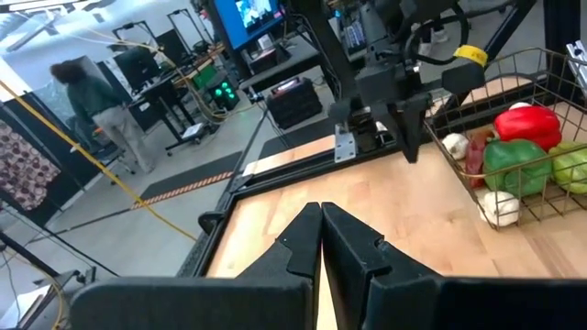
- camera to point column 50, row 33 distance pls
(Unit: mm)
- approx. 4956 millimeters
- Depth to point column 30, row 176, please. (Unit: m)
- approx. 4.440 meters
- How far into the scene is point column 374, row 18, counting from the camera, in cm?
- approx. 35.5 centimeters
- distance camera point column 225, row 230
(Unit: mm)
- approx. 706 millimeters
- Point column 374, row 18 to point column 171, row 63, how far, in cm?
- approx. 500.6 centimeters
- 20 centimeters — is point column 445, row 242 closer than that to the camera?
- nope
